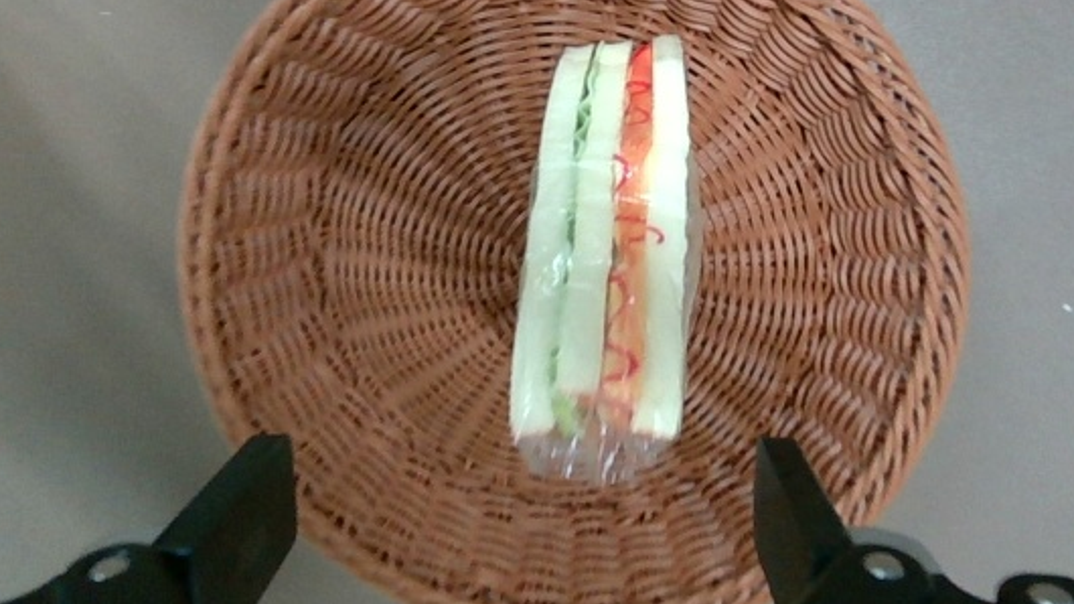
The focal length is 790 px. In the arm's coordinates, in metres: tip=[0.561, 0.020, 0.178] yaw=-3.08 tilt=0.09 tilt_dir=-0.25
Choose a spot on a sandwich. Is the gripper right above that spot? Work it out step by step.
Sandwich: at (608, 260)
Where the gripper would land: (562, 356)
Error right in the image ≈ 0.012 m
Error up in the image ≈ 0.022 m
Image right, in the arm's axes = (cos(yaw), sin(yaw)) = (cos(-3.08), sin(-3.08)) = (-0.998, -0.062)
Image up, in the arm's axes = (-sin(yaw), cos(yaw)) = (0.062, -0.998)
Move = error right × image right + error up × image up = 0.012 × (-0.998, -0.062) + 0.022 × (0.062, -0.998) = (-0.011, -0.023) m
New position = tip + move = (0.561, 0.020) + (-0.011, -0.023) = (0.550, -0.003) m
Length of the move = √((-0.011)² + (-0.023)²) = 0.025 m
Lined up (within 0.02 m)? 0.025 ≥ 0.02, so no
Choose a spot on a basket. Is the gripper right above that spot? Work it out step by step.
Basket: at (343, 189)
Where the gripper would land: (562, 356)
Error right in the image ≈ -0.105 m
Error up in the image ≈ 0.032 m
Image right, in the arm's axes = (cos(yaw), sin(yaw)) = (cos(-3.08), sin(-3.08)) = (-0.998, -0.062)
Image up, in the arm's axes = (-sin(yaw), cos(yaw)) = (0.062, -0.998)
Move = error right × image right + error up × image up = -0.105 × (-0.998, -0.062) + 0.032 × (0.062, -0.998) = (0.107, -0.025) m
New position = tip + move = (0.561, 0.020) + (0.107, -0.025) = (0.668, -0.005) m
Length of the move = √(0.107² + (-0.025)²) = 0.110 m
Lined up (within 0.02 m)? 0.110 ≥ 0.02, so no
